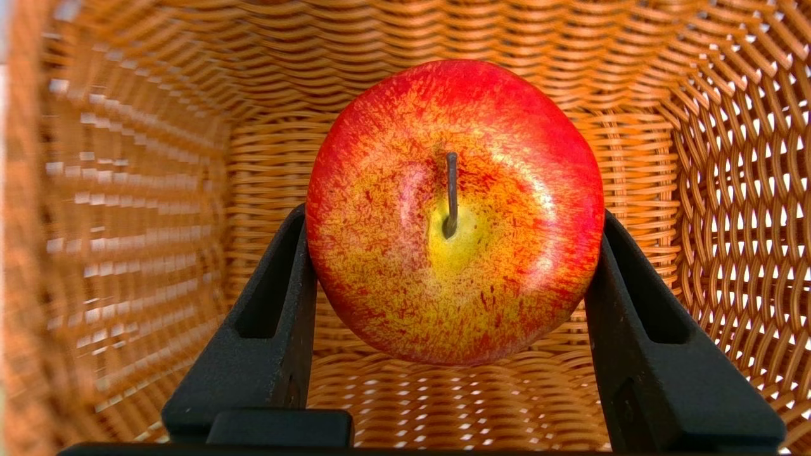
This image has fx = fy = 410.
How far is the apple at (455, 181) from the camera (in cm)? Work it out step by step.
True size ≈ 6.9 cm
Endpoints: (455, 60), (455, 364)
Size in pixels = 364 - 60 = 304 px
Depth = focal length × true size / size in pixels = 410 × 6.9 / 304 = 9.3 cm
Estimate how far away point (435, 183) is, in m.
0.088
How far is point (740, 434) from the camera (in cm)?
6.1
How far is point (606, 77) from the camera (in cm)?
18.8
